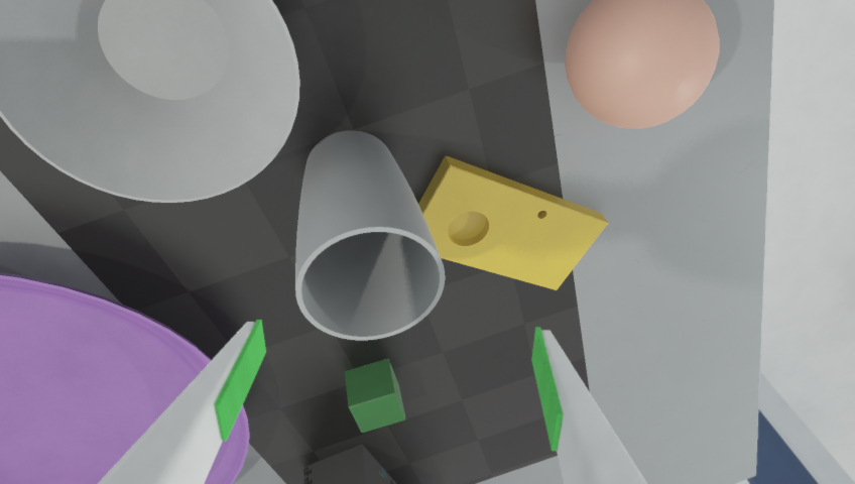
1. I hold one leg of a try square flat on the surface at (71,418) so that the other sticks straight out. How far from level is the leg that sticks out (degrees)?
90
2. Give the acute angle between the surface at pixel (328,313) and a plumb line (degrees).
1
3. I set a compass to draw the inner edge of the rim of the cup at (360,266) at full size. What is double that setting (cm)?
5
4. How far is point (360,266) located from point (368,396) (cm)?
11
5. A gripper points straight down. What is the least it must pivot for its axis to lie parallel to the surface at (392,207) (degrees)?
2
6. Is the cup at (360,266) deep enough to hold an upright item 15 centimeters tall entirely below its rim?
no
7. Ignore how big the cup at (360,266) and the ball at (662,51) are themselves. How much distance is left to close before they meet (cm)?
8
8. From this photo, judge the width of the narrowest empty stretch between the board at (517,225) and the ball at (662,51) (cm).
5
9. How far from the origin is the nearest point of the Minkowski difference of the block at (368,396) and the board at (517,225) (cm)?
9
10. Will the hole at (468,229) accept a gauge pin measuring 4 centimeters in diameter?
no
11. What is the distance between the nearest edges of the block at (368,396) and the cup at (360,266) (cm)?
11
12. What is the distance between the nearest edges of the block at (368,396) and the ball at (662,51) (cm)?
19
